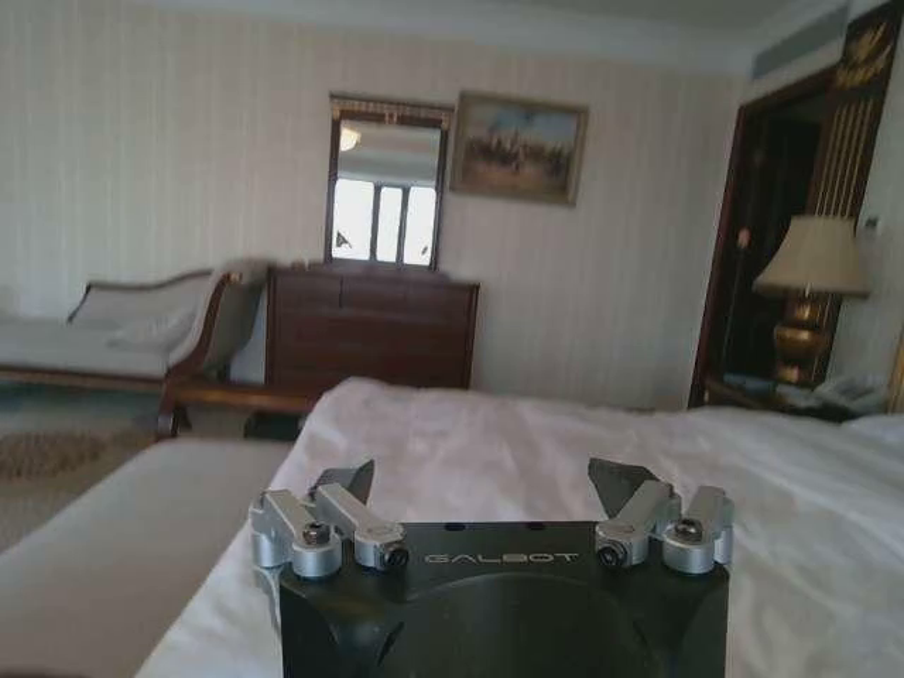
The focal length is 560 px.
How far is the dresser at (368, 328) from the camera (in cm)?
308.0
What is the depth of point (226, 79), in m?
3.237
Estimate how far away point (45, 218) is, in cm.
329.2
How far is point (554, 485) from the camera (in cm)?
107.2
